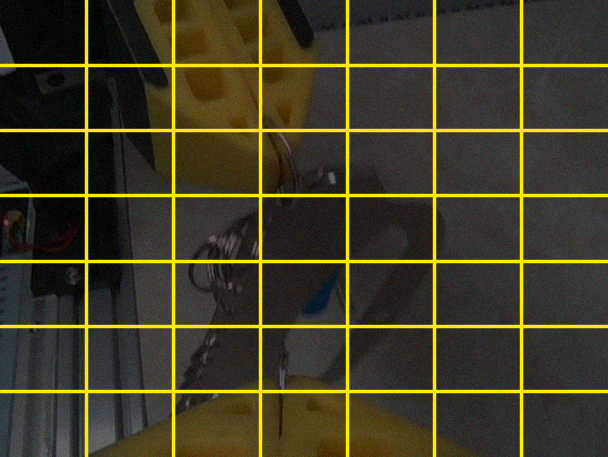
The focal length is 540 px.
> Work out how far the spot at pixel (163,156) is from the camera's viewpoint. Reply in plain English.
Looks like 5.7 inches.
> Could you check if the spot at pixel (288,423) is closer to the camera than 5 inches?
yes
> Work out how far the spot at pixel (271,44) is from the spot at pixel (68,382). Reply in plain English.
Around 12.9 inches, point to point.
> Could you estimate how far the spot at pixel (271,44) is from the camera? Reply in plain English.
It's roughly 5.6 inches from the lens.
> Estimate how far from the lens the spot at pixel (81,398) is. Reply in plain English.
I'd say 14.8 inches.
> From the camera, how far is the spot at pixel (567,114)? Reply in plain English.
Depth: 23.6 inches.
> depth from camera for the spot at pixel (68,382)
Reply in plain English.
Looks like 15.0 inches.
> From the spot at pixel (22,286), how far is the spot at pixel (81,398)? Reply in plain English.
Close to 4.6 inches.
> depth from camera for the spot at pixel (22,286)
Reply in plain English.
Close to 17.0 inches.
